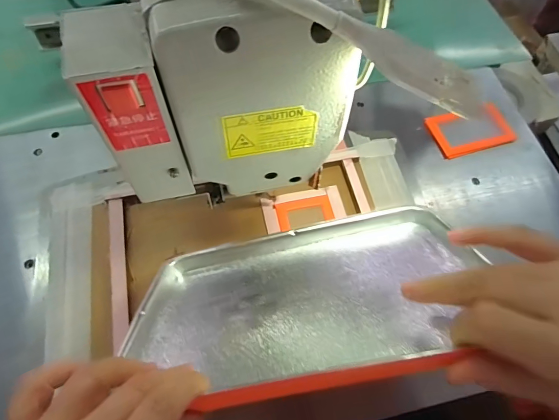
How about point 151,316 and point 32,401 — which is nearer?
point 32,401

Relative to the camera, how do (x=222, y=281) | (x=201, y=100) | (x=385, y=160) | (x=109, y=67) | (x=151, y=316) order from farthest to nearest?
(x=385, y=160) > (x=222, y=281) > (x=151, y=316) > (x=201, y=100) > (x=109, y=67)

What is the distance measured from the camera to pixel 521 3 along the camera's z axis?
1.033 meters

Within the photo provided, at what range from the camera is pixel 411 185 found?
43.8 cm

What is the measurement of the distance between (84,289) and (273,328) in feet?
0.725

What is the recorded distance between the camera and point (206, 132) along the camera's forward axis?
22.6 cm

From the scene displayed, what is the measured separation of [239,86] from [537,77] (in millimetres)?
724

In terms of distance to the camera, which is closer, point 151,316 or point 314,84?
point 314,84

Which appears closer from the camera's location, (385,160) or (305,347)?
(305,347)

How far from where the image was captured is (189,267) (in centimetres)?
35.5

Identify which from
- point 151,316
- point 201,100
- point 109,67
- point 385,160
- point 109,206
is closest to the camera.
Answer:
point 109,67

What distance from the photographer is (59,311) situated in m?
0.355

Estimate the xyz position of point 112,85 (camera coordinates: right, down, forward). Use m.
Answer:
(-0.085, -0.063, 0.187)

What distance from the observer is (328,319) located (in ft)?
0.848

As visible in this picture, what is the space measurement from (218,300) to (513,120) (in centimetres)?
45.0

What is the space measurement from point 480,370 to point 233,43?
0.208 meters

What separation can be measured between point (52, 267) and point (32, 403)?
223mm

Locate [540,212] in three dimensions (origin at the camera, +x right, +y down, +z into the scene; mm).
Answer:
(301, 2, 414)

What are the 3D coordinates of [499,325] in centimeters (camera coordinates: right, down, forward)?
(10.3, 5.4, 16.6)

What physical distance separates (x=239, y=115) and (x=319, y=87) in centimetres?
5.0

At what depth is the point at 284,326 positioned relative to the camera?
0.260 meters

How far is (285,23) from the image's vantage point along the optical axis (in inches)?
7.20

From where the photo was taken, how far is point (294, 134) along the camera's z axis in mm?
242
